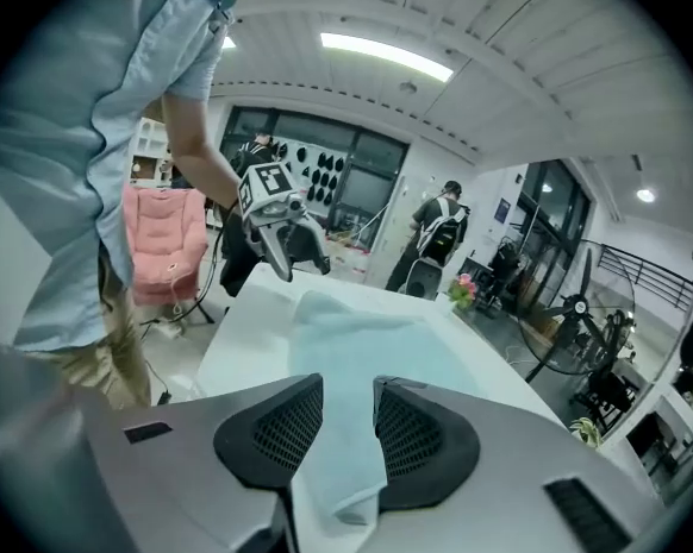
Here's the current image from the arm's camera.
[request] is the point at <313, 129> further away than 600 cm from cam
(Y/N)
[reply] N.
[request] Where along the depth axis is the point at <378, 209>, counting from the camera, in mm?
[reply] 3214 mm.
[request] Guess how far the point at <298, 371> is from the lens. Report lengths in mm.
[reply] 208 mm.
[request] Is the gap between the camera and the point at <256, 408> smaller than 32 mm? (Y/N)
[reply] N.
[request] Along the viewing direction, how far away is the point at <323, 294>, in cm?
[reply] 42.9 cm.
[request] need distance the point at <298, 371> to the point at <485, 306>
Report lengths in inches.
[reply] 160.4 in.
